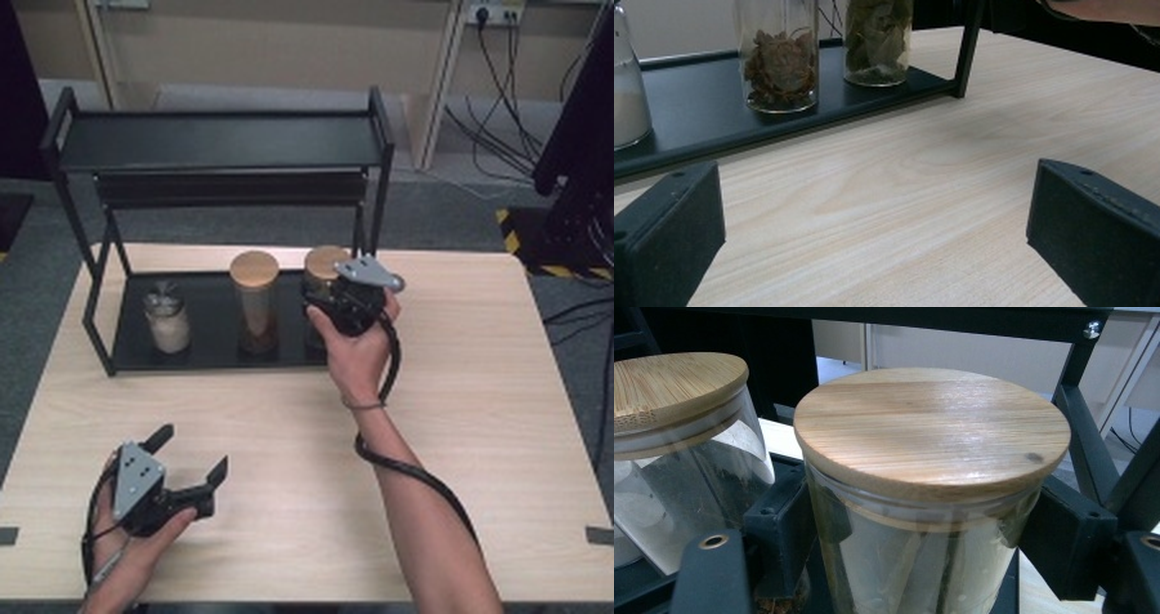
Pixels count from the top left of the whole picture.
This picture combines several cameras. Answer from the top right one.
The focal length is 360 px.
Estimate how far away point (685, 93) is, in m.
0.318
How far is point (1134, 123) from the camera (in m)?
0.324
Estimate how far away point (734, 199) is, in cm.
20.7
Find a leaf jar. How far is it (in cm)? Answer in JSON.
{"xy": [877, 25], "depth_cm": 31.8}
